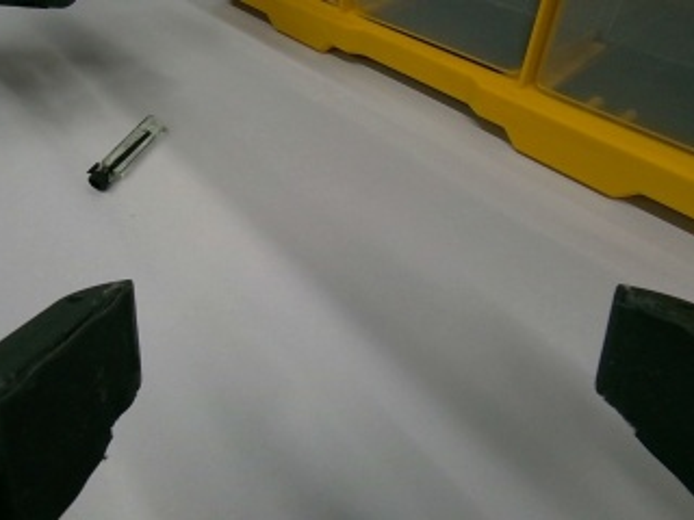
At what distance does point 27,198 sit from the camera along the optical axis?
21.8 centimetres

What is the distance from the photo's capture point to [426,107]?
25.6 cm

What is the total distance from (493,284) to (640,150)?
0.272 ft

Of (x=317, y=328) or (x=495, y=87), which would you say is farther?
(x=495, y=87)

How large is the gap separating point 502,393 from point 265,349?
79mm

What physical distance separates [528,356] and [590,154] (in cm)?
9.9

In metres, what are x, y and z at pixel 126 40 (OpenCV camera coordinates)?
(-0.157, -0.157, 0.325)

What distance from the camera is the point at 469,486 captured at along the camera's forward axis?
13.3 cm

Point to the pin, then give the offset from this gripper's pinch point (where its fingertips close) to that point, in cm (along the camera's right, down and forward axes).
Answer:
(126, 152), offset (-11.1, -6.0, 11.4)

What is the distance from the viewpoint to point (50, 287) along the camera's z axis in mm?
183

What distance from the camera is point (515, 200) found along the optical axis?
208mm

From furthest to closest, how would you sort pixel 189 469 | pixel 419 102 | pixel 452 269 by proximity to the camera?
pixel 419 102 → pixel 452 269 → pixel 189 469

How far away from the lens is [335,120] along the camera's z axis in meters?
0.25

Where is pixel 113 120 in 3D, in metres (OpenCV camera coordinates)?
(-0.132, -0.079, 0.259)

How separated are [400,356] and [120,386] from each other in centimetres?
9.8

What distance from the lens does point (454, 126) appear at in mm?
244

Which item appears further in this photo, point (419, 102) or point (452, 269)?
point (419, 102)

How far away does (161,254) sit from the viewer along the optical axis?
0.632 ft
